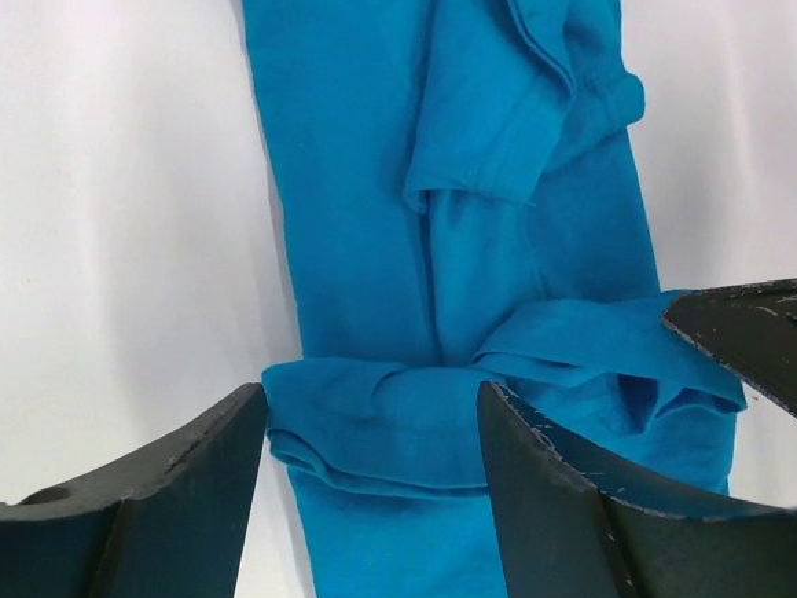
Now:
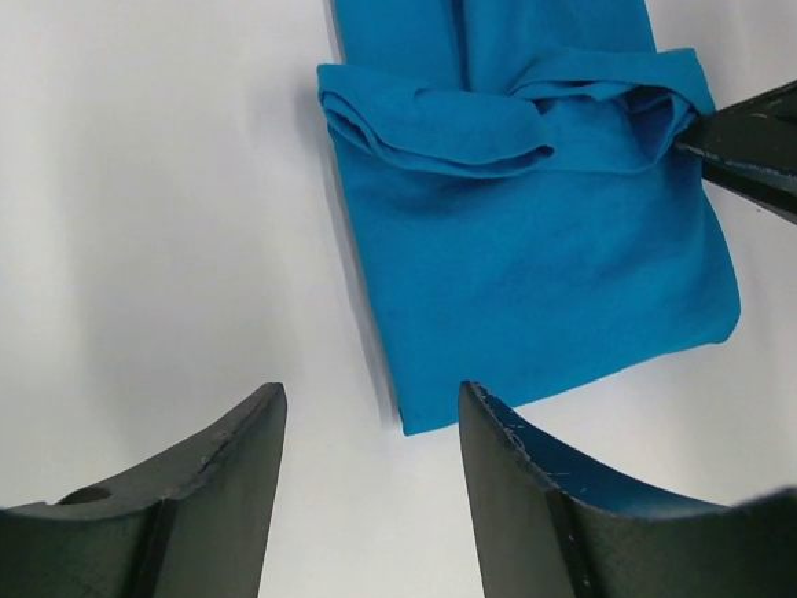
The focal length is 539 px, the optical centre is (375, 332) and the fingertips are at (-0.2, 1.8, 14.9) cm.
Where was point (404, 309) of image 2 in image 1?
out of view
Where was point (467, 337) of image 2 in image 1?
out of view
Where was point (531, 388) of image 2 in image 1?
out of view
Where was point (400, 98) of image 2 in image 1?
[356, 394]
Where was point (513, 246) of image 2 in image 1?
[478, 528]
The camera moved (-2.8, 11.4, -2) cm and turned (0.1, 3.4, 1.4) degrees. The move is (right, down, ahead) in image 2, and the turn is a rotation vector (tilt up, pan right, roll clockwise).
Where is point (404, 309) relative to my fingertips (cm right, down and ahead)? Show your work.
In image 1: out of view, so can't triangulate
Estimated depth ≈ 22.3 cm
Right of the camera = (x − centre x) × depth / focal length = (404 − 375) × 22.3 / 539 = 1.2 cm
Down from the camera = (y − centre y) × depth / focal length = (309 − 332) × 22.3 / 539 = -1.0 cm
From the fingertips = (right, down, depth) − fingertips = (1.2, -1.0, 22.3) − (-0.2, 1.8, 14.9) = (1.4, -2.8, 7.4) cm
Between the fingers? no
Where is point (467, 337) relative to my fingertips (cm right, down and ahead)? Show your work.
In image 1: out of view, so can't triangulate
Estimated depth ≈ 23.4 cm
Right of the camera = (x − centre x) × depth / focal length = (467 − 375) × 23.4 / 539 = 4.0 cm
Down from the camera = (y − centre y) × depth / focal length = (337 − 332) × 23.4 / 539 = 0.2 cm
From the fingertips = (right, down, depth) − fingertips = (4.0, 0.2, 23.4) − (-0.2, 1.8, 14.9) = (4.2, -1.6, 8.5) cm
Between the fingers? no
